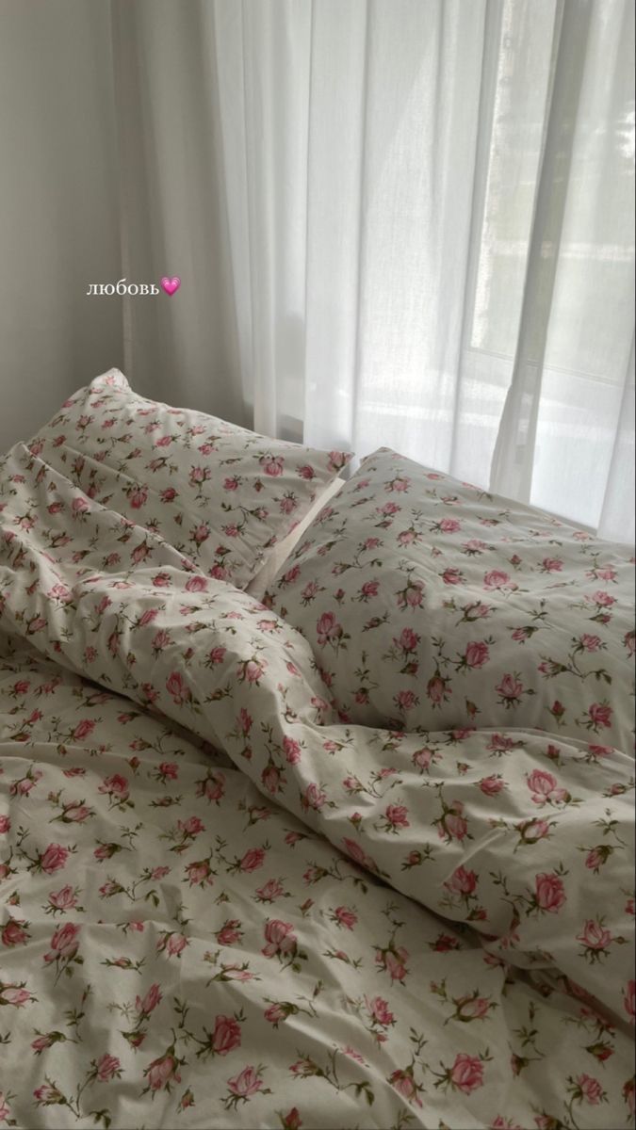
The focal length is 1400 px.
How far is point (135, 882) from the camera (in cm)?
220.5
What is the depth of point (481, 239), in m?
2.755
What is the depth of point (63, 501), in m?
2.931
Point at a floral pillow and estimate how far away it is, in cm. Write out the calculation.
Pixel: (462, 608)
Edges: (296, 550), (631, 669)
Size in pixels = √((631 - 296)² + (669 - 550)²) = 356 px
True size ≈ 59.3 cm
Depth = focal length × true size / size in pixels = 1400 × 59.3 / 356 = 233.2 cm
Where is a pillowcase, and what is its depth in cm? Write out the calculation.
Pixel: (187, 475)
Edges: (49, 423), (302, 515)
Size in pixels = √((302 - 49)² + (515 - 423)²) = 269 px
True size ≈ 55.8 cm
Depth = focal length × true size / size in pixels = 1400 × 55.8 / 269 = 290.4 cm
